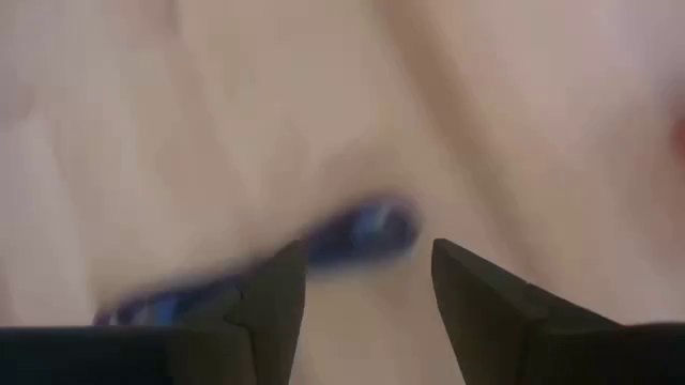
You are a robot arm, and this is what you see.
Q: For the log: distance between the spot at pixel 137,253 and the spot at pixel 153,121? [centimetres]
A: About 7.5cm.
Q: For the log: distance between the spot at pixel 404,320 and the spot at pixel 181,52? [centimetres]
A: About 19.7cm.
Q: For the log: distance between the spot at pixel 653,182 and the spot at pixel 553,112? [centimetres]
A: About 6.7cm.
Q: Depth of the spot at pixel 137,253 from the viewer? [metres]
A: About 0.187m.
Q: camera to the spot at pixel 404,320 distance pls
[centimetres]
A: About 18.3cm.
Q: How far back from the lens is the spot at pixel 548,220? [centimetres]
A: About 19.1cm.
